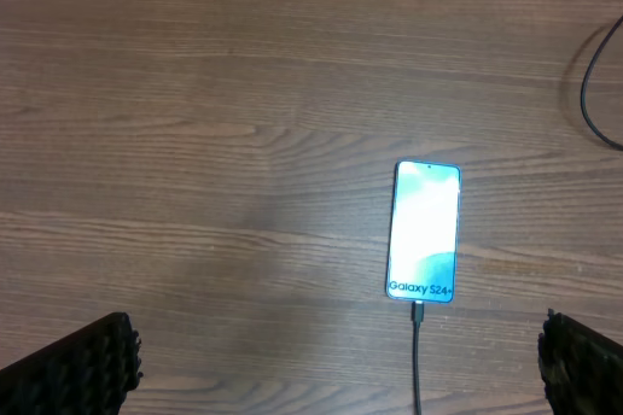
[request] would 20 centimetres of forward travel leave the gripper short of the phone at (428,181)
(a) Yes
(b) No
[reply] (a)
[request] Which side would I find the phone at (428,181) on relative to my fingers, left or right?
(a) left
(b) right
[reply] (b)
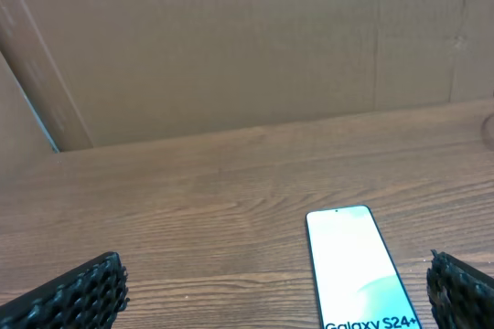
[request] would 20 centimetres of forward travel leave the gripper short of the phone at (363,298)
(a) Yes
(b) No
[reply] (b)
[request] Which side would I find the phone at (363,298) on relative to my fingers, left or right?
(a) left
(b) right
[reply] (b)
